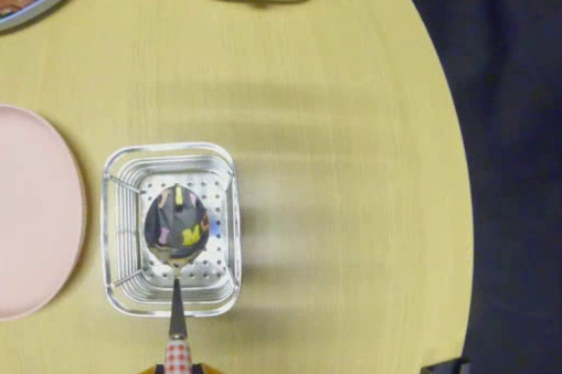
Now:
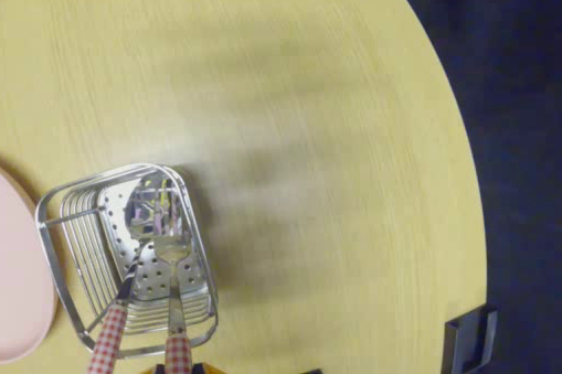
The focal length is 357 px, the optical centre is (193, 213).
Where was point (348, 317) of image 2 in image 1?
[334, 343]
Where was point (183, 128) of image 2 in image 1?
[231, 143]
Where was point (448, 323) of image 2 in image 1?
[425, 368]
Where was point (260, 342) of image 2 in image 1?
[251, 355]
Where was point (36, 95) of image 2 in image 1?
[110, 86]
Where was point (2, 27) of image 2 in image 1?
[94, 19]
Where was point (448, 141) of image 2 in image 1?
[455, 202]
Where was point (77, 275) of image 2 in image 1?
[102, 249]
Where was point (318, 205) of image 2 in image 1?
[331, 235]
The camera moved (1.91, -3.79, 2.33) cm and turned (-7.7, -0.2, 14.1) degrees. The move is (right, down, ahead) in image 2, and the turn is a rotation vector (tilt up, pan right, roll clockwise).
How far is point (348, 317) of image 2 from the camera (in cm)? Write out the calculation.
Same point in image 1: (334, 343)
Lens distortion: too large to triangulate
Estimated depth ≈ 25.3 cm
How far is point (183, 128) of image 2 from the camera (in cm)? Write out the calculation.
Same point in image 1: (231, 143)
Lens distortion: too large to triangulate
Estimated depth ≈ 25.2 cm
